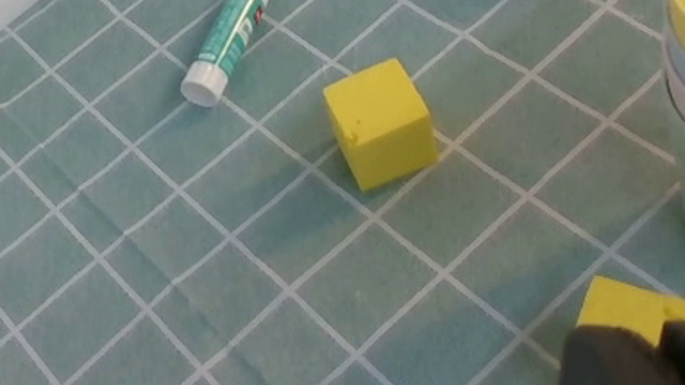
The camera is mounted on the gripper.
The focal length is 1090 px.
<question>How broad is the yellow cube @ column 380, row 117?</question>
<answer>That'd be about 0.037 metres.</answer>
